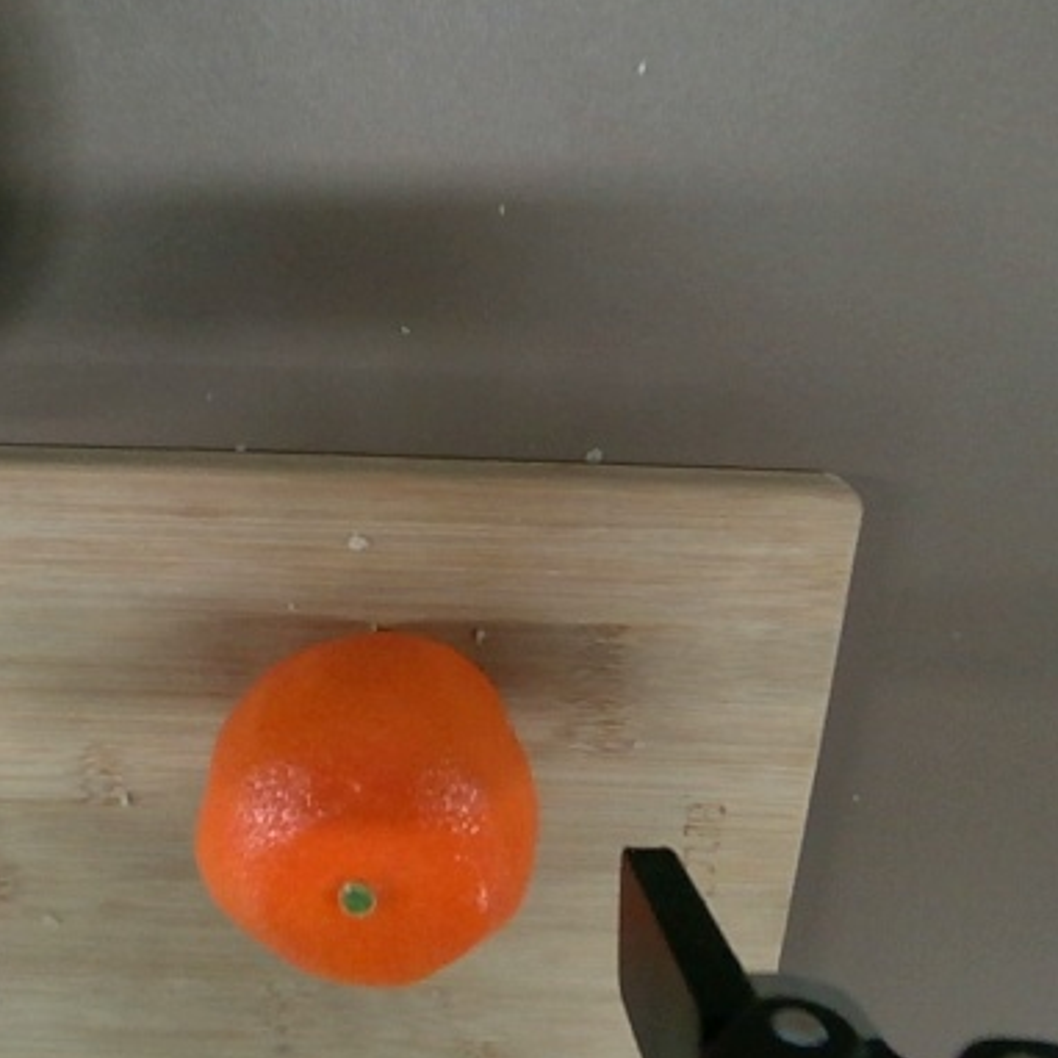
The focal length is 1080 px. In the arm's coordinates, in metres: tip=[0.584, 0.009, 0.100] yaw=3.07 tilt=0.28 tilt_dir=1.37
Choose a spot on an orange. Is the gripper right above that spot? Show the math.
Orange: pixel (369, 815)
Going straight down, the gripper lands at: (344, 589)
Error right in the image ≈ 0.008 m
Error up in the image ≈ -0.017 m
Image right, in the arm's axes = (cos(yaw), sin(yaw)) = (cos(3.07), sin(3.07)) = (-0.997, 0.072)
Image up, in the arm's axes = (-sin(yaw), cos(yaw)) = (-0.072, -0.997)
Move = error right × image right + error up × image up = 0.008 × (-0.997, 0.072) + (-0.017) × (-0.072, -0.997) = (-0.007, 0.018) m
Goal = tip + move = (0.584, 0.009) + (-0.007, 0.018) = (0.577, 0.027) m
Distance to move = √((-0.007)² + 0.018²) = 0.019 m
Lined up (within 0.02 m)? 0.019 < 0.02, so yes
